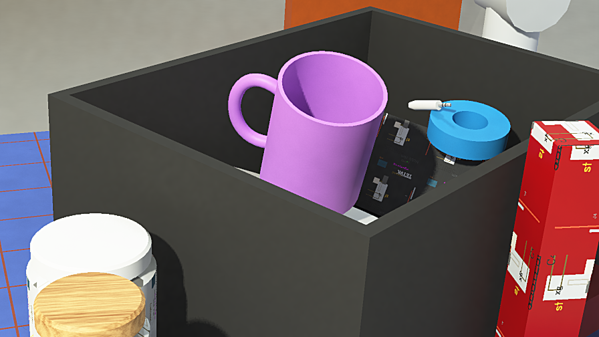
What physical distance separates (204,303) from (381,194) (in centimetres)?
28.7

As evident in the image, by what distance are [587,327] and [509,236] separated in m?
0.130

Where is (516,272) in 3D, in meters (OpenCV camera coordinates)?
(0.151, 0.072, 0.689)

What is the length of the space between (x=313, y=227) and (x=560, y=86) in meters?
0.391

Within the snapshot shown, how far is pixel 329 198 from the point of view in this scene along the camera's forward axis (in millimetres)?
754

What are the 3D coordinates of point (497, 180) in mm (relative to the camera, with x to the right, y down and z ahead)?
(134, 8, 670)

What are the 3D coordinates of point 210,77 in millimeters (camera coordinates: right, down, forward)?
(-77, -78, 849)

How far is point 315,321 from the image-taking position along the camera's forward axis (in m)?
0.613

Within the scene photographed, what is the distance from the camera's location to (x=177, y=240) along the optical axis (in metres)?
0.681

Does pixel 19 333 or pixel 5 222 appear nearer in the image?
pixel 19 333

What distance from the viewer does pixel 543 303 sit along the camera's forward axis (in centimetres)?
67.0

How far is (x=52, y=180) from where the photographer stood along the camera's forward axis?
30.05 inches

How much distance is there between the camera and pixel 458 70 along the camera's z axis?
0.956 metres

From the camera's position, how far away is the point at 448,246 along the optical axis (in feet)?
2.115

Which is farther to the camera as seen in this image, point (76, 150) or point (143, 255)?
point (76, 150)

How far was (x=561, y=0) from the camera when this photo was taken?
1016 mm

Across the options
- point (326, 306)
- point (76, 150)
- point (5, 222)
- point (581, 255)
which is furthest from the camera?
point (5, 222)

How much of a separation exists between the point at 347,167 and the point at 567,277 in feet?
0.579

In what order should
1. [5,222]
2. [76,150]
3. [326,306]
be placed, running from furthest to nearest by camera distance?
[5,222]
[76,150]
[326,306]

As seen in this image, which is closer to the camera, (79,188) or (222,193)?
(222,193)

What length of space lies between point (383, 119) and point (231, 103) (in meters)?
0.214

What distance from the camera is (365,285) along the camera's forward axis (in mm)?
576

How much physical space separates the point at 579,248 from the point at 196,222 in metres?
0.256
